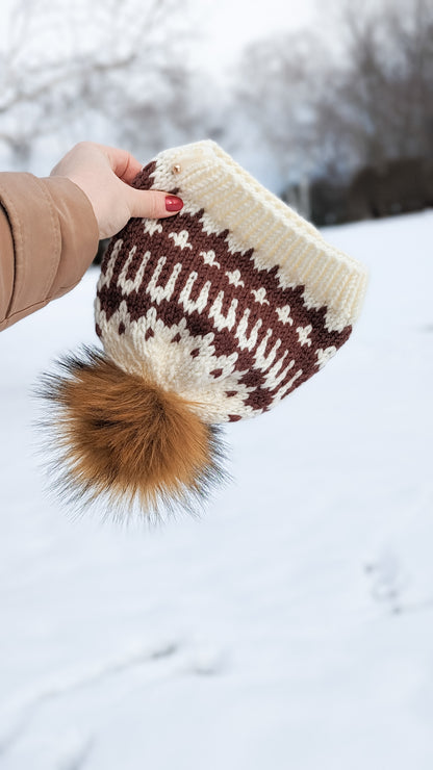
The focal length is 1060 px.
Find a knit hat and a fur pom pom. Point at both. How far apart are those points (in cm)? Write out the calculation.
Knit hat: pixel (198, 331), depth ≈ 84.5 cm
Fur pom pom: pixel (127, 438), depth ≈ 86.9 cm
Offset in the image plane ≈ 10.5 cm
Depth offset = 86.9 - 84.5 = 2.4 cm
Distance = sqrt(offset in the image plane^2 + depth offset^2) = sqrt(10.5^2 + 2.4^2) = 10.8 cm
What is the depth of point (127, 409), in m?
0.868
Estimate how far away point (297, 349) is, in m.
0.879
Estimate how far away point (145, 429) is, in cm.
86.6
